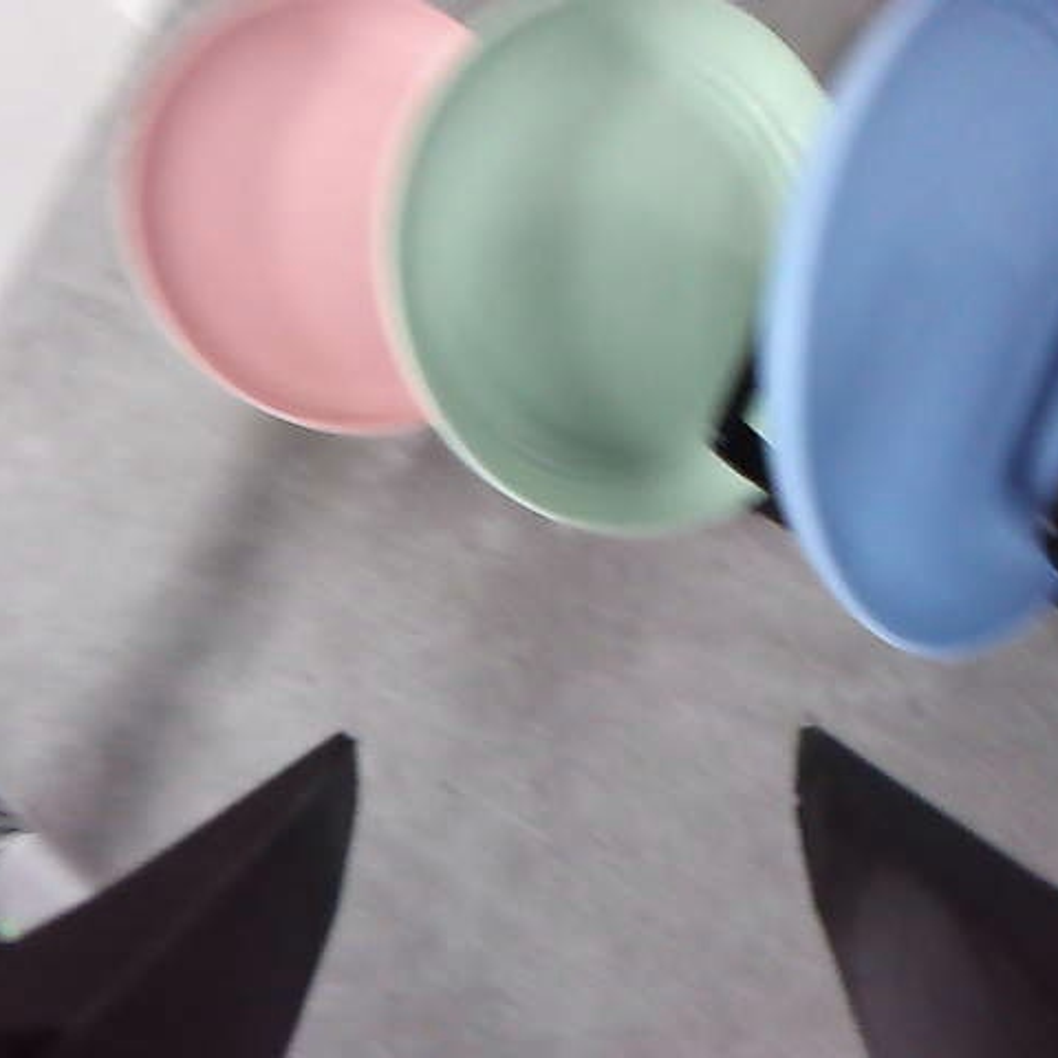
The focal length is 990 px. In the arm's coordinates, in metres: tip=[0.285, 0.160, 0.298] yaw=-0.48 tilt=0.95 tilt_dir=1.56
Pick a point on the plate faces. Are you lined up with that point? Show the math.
Plate faces: pixel (609, 252)
Going straight down, the gripper lands at: (1005, 912)
Offset right in the picture ≈ -0.087 m
Offset up in the picture ≈ 0.241 m
Picture right, in the arm's axes = (cos(yaw), sin(yaw)) = (cos(-0.48), sin(-0.48)) = (0.887, -0.462)
Picture up, in the arm's axes = (-sin(yaw), cos(yaw)) = (0.462, 0.887)
Move = offset right × picture right + offset up × picture up = -0.087 × (0.887, -0.462) + 0.241 × (0.462, 0.887) = (0.034, 0.254) m
Goal = tip + move = (0.285, 0.160) + (0.034, 0.254) = (0.319, 0.414) m
Distance to move = √(0.034² + 0.254²) = 0.256 m
Lined up (within 0.02 m)? 0.256 ≥ 0.02, so no
